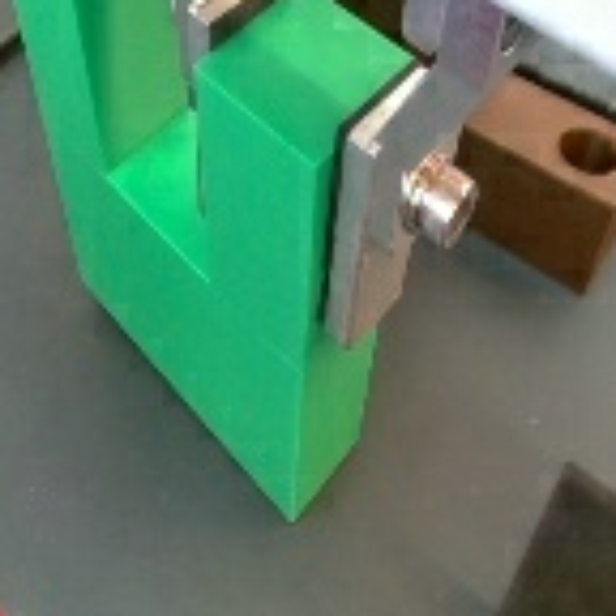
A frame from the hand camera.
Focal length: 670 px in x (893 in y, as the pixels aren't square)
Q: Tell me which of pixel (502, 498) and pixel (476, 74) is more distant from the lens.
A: Of pixel (502, 498) and pixel (476, 74), the one with the larger depth is pixel (502, 498).
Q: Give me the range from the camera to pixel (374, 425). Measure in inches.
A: The camera sees pixel (374, 425) at a depth of 8.1 inches.
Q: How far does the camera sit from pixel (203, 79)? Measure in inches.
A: The camera is separated from pixel (203, 79) by 5.3 inches.
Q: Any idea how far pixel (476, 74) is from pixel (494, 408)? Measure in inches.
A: The distance separating pixel (476, 74) and pixel (494, 408) is roughly 4.8 inches.
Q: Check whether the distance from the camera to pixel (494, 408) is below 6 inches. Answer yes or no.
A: no
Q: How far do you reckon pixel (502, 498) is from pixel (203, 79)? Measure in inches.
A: The Euclidean distance from pixel (502, 498) to pixel (203, 79) measures 4.8 inches.
